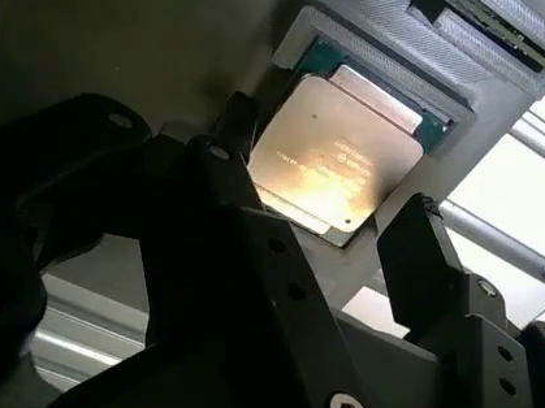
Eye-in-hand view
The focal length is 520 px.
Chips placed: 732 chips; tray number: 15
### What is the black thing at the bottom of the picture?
It is part of a black gripper with holes in its fingers.

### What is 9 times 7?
9 times 7 is 63.

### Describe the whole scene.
A square metallic processor with a green board edge sits in a grey fixture near the top of the view, with a bright glare on its surface. Black gripper fingers with holes reach in from the left and bottom. Bright white areas and pale metallic-looking bars are visible on the right, and the upper left is dark.

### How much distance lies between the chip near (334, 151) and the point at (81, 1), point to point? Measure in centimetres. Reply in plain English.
As the crow flies, the chip near (334, 151) to the point at (81, 1) is 7.9 cm.

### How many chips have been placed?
732 chips have been placed.

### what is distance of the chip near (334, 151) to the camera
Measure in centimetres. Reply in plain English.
The z-distance from the camera to the chip near (334, 151) is 14.3 cm.

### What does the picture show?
A black robotic gripper is positioned near a square silver processor chip sitting in a grey holder.

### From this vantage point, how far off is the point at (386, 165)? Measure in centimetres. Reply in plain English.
Looking through the camera, the point at (386, 165) is about 14.5 cm away.

